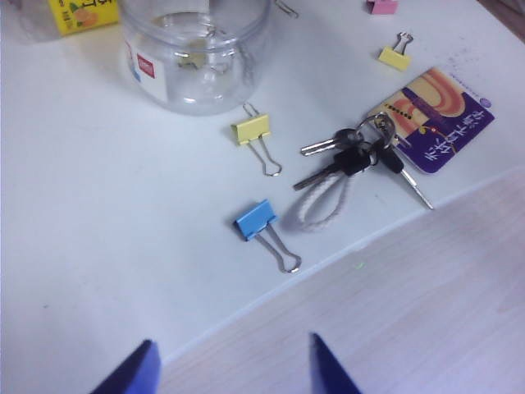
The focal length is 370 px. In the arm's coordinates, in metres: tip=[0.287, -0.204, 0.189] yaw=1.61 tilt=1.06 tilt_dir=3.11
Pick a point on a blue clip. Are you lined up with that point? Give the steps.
Blue clip: at (257, 219)
Going straight down, the gripper lands at: (219, 388)
Error right in the picture ≈ 0.016 m
Error up in the picture ≈ 0.094 m
Picture right, in the arm's axes = (cos(yaw), sin(yaw)) = (cos(1.61), sin(1.61)) = (-0.039, 0.999)
Picture up, in the arm's axes = (-sin(yaw), cos(yaw)) = (-0.999, -0.039)
Move = error right * picture right + error up * picture up = 0.016 * (-0.039, 0.999) + 0.094 * (-0.999, -0.039) = (-0.095, 0.012) m
New position = tip + move = (0.287, -0.204) + (-0.095, 0.012) = (0.192, -0.192) m
Length of the move = sqrt((-0.095)^2 + 0.012^2) = 0.096 m
Lined up (within 0.02 m)? 0.096 >= 0.02, so no
